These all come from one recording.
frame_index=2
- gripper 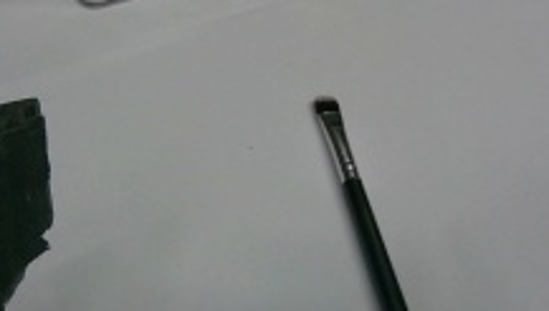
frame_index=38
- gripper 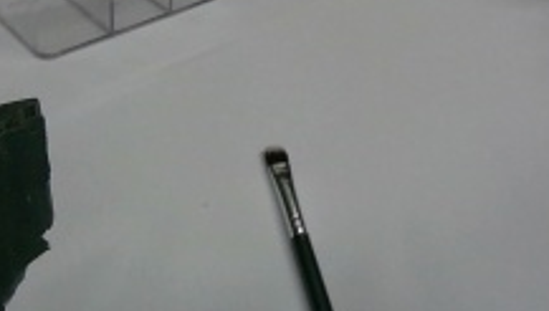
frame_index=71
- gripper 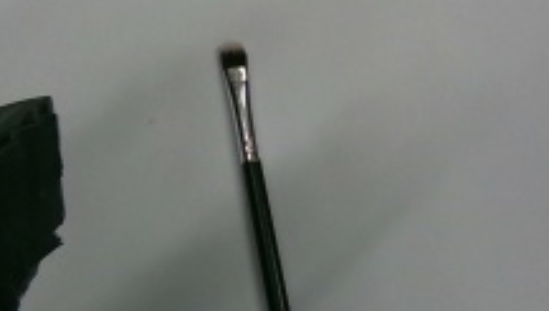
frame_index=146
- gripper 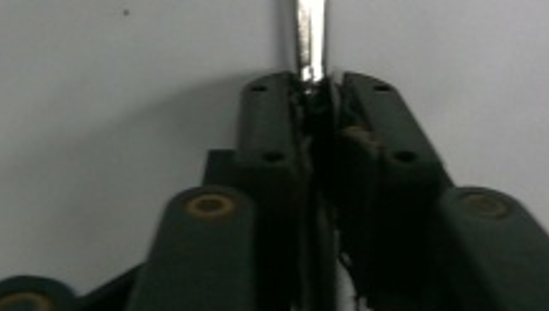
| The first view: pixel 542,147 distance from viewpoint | 249 millimeters |
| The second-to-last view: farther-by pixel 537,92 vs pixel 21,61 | 36 millimeters |
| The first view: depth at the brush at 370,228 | 197 millimeters |
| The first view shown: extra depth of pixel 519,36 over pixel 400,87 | 56 millimeters |
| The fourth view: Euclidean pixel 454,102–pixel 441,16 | 17 millimeters |
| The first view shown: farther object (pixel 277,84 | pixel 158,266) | pixel 277,84 |
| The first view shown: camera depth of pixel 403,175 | 222 millimeters |
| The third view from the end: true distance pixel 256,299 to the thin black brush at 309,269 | 25 millimeters |
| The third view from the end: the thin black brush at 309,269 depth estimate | 221 millimeters |
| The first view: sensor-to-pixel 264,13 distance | 296 millimeters |
